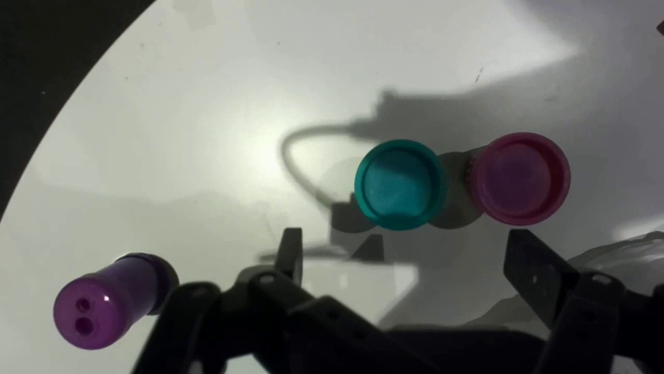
Operator: If I'm looking through this camera, how far away is the purple bottle? Round it. Say it as you would aloud.
Robot: Twenty-three centimetres
Operator: Can the hand, opened 9 centimetres, get around the teal-lidded cup? Write 1 for yes and 0 for no.
Robot: 1
Operator: Guess how far the teal-lidded cup is from the lens. Round it. Say it as you would aloud.
Robot: Twenty-two centimetres
